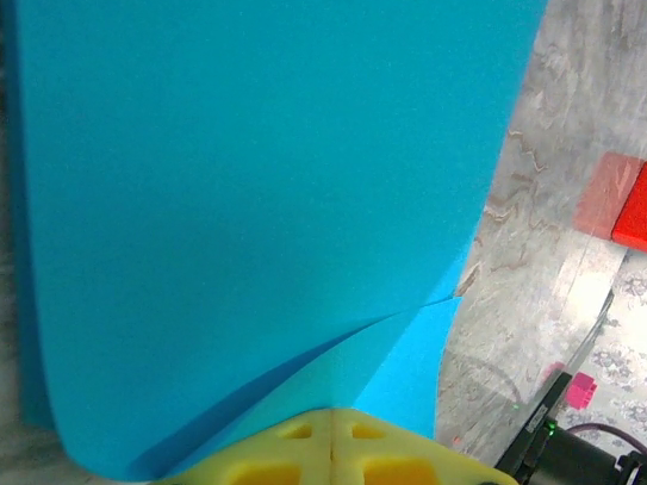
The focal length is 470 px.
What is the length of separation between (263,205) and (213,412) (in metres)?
0.031

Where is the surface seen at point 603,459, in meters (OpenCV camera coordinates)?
(0.227, 0.176, 0.371)

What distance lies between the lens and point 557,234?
0.675 ft

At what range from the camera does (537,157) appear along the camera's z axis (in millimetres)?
145

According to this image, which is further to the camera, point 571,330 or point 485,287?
point 571,330

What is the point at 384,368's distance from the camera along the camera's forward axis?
0.348ft

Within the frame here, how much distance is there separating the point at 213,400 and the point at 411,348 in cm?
6.1

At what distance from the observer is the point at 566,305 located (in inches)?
12.23

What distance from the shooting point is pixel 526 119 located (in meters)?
0.125

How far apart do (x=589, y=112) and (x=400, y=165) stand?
127mm

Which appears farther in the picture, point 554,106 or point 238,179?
point 554,106

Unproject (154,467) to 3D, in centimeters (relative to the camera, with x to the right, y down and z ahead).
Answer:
(-2.3, 3.0, 6.1)

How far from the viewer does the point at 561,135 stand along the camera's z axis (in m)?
0.157

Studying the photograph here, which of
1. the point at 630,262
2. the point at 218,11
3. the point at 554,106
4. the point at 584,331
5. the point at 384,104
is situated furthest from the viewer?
the point at 630,262

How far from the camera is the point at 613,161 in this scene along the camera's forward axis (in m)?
0.248

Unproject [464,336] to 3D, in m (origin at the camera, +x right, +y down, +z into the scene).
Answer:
(0.046, 0.031, 0.153)

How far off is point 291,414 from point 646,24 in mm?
211

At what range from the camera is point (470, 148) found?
0.105 metres

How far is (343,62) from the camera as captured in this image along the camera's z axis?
6.5 centimetres

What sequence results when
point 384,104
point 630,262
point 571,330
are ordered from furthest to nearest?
point 630,262, point 571,330, point 384,104

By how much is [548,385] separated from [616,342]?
0.940 feet

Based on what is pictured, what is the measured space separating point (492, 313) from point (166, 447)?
5.40 inches

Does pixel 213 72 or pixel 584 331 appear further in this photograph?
pixel 584 331
